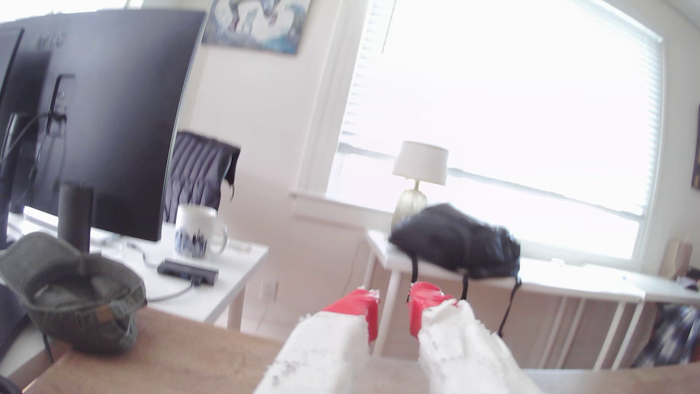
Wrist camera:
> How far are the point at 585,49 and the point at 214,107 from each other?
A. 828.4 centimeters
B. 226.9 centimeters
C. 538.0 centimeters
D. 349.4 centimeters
B
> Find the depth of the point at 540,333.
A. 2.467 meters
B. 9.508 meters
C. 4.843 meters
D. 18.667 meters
A
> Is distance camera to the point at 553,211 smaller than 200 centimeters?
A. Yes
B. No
B
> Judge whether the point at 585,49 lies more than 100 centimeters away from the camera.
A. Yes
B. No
A
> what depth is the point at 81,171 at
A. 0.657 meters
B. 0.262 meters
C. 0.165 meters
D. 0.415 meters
A
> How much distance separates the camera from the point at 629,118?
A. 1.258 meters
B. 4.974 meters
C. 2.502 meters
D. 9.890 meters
C
